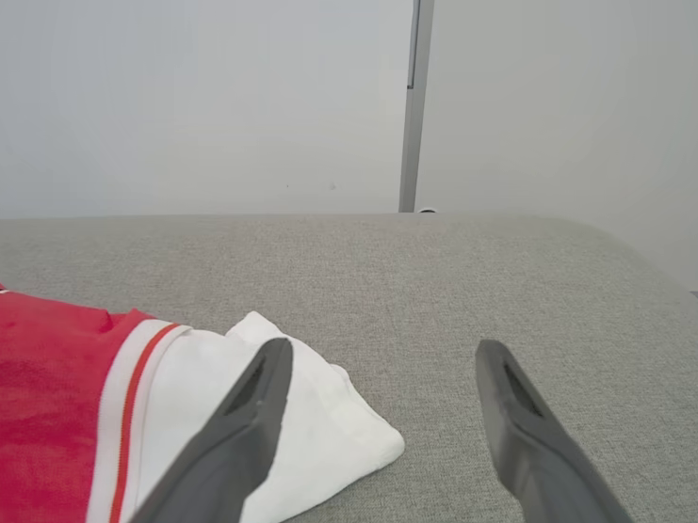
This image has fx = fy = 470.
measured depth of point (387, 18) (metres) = 0.574
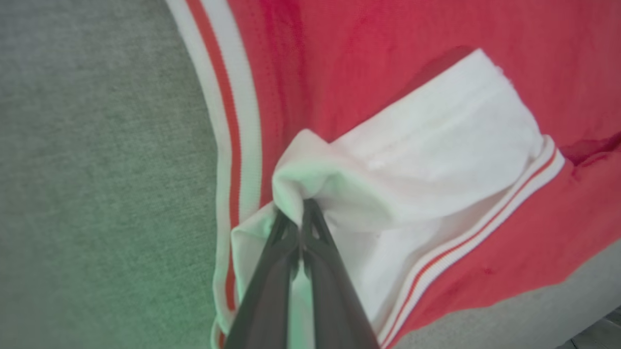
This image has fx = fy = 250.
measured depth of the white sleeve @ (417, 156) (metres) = 0.099
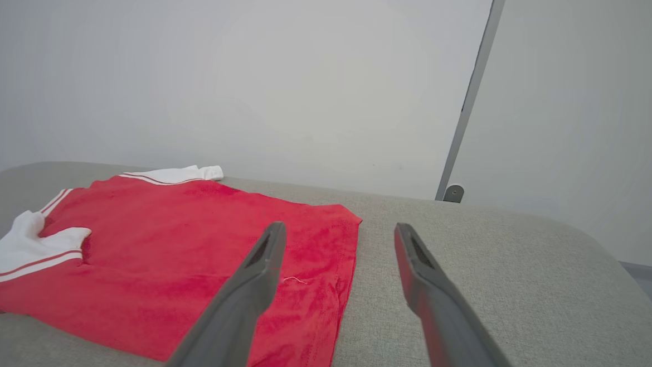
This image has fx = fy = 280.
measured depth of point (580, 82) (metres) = 0.492
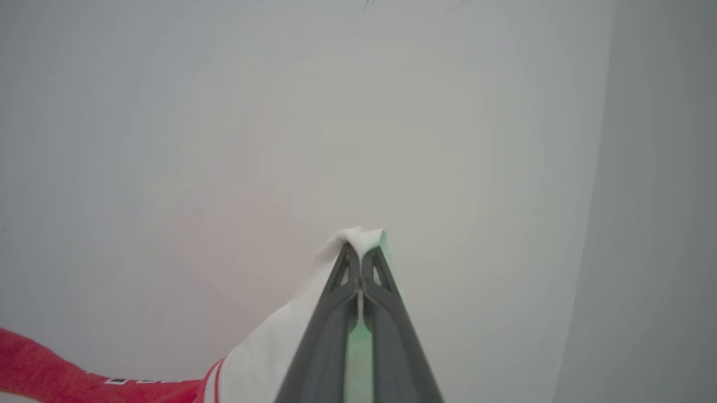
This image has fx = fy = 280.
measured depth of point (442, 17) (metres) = 0.334
